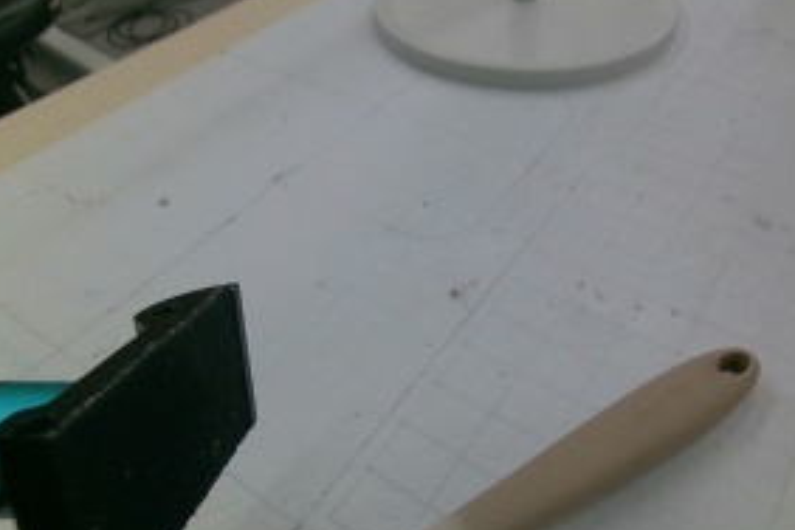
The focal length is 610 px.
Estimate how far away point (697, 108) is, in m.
0.346
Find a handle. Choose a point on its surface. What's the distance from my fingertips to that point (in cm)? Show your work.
Where the fingertips would meet: pixel (531, 317), depth ≈ 11.4 cm
Handle: pixel (675, 407), depth ≈ 20.0 cm
Ahead = object depth − fingertip depth = 20.0 − 11.4 = 8.6 cm
Right of the fingertips ≈ 5.4 cm
Down from the fingertips ≈ 3.5 cm
Distance = √(ahead² + right² + down²) = √(8.6² + 5.4² + 3.5²) = 10.7 cm
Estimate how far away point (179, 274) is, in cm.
26.1
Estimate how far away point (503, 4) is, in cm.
41.3
